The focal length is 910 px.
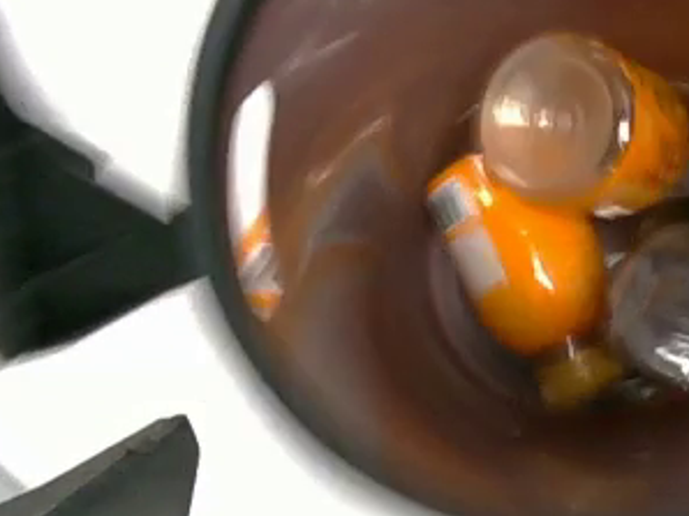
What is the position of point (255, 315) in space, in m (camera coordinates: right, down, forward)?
(-0.022, 0.015, 0.238)

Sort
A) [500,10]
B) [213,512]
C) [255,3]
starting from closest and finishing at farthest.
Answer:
[255,3], [500,10], [213,512]

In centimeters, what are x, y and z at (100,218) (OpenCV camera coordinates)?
(-7.1, -1.1, 28.3)

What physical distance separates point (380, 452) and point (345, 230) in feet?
0.338

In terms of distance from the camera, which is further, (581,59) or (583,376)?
(583,376)

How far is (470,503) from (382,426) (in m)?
0.034

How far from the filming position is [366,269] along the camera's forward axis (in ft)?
1.036

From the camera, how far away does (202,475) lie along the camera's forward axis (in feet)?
1.585

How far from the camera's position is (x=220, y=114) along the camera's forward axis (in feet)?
0.826

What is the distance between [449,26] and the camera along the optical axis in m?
0.315

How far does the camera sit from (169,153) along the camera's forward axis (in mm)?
511

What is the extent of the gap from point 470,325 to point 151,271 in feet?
0.427

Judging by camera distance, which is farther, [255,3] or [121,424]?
[121,424]

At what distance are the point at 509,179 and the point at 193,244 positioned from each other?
11.6 cm

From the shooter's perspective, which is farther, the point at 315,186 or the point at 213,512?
the point at 213,512

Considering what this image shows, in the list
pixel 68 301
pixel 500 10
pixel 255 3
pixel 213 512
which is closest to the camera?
pixel 255 3

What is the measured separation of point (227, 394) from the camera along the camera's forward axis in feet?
1.593

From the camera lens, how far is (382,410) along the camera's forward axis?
0.821 feet

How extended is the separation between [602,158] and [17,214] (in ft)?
0.583

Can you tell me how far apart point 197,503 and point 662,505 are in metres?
0.321

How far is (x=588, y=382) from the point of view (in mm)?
338

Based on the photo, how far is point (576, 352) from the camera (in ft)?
1.122

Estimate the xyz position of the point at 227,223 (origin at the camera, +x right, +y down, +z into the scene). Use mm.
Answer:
(-30, -9, 248)
